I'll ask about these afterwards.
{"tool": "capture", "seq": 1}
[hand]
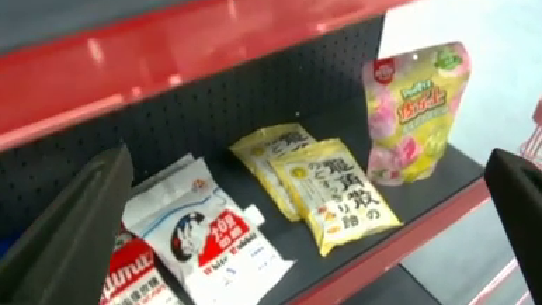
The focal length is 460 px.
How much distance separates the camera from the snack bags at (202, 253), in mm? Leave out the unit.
555

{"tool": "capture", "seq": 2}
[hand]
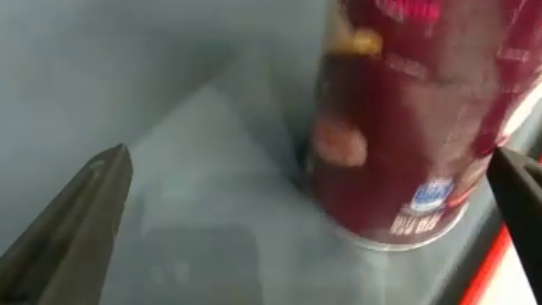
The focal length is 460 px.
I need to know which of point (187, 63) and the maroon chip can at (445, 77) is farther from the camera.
point (187, 63)

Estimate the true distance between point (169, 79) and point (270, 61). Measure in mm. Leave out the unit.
48

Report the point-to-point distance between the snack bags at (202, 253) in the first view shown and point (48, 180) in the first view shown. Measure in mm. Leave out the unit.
226

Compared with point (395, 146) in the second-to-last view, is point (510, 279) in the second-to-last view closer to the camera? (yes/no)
no

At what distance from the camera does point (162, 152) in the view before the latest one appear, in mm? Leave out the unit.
677

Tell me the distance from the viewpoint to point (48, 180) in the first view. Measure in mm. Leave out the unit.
592

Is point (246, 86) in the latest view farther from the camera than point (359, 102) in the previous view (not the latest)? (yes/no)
no

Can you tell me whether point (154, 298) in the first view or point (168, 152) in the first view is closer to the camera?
point (154, 298) in the first view

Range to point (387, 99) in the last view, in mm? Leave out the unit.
119

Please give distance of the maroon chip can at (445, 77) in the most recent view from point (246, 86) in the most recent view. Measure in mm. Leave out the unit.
118

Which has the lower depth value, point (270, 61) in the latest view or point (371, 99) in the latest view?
point (371, 99) in the latest view

